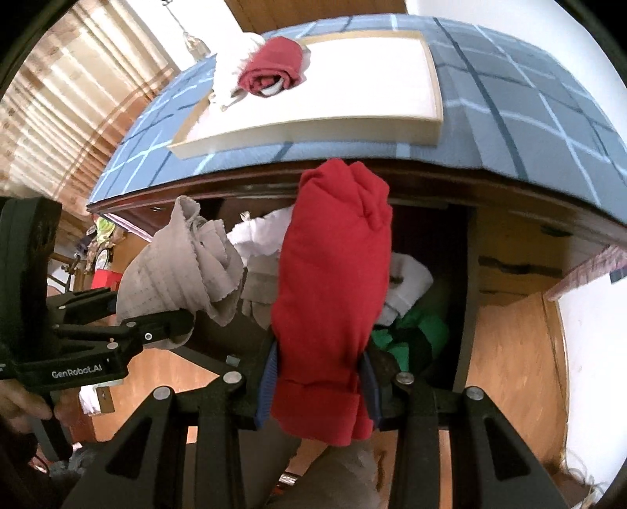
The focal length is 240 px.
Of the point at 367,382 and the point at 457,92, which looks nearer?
the point at 367,382

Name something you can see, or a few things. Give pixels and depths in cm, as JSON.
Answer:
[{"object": "red rolled cotton underwear", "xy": [333, 290], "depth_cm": 10.2}]

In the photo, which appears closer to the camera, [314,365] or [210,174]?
[314,365]

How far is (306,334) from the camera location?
0.11 metres

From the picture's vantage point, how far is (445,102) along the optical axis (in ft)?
0.61

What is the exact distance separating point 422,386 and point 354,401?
45 mm

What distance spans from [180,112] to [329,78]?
0.32 metres

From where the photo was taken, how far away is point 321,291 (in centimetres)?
10.3

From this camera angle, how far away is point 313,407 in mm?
109

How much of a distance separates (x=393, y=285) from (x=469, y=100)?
9.57 inches

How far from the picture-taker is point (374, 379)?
81 millimetres

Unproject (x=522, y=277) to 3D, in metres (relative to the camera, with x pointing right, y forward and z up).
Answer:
(0.421, 0.359, -0.017)

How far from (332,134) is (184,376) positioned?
4.128 feet

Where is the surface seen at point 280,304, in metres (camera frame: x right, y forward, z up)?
(-0.016, 0.110, -0.017)

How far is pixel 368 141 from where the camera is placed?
0.611ft

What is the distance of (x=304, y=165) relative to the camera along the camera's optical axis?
199 millimetres

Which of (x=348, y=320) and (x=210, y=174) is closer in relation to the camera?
(x=348, y=320)

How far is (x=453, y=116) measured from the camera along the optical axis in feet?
0.58
